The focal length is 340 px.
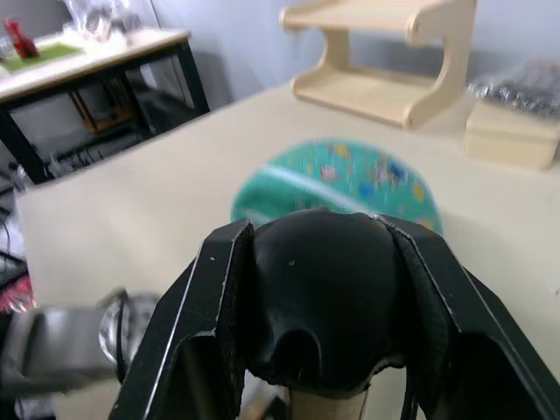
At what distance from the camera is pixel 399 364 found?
2.70 inches

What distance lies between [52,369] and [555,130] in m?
0.603

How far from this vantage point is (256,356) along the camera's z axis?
65mm

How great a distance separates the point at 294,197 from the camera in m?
0.268

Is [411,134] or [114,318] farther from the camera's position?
[411,134]

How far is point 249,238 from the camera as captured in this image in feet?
0.274

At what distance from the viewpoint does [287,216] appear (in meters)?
0.086

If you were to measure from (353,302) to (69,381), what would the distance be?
0.915 feet

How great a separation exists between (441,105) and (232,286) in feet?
2.183

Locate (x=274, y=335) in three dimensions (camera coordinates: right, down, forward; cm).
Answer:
(-0.1, 2.4, 6.4)

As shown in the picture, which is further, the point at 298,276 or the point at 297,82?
the point at 297,82

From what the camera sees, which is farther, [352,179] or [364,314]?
[352,179]

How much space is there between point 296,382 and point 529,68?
26.55 inches

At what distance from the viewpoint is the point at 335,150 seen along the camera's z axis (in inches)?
10.65

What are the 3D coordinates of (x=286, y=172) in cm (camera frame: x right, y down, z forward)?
(0.6, -2.6, 27.3)

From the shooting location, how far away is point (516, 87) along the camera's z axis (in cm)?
51.2

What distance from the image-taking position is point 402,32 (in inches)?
20.30

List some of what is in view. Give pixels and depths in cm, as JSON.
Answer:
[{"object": "black handle knob", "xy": [324, 292], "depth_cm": 6.6}]
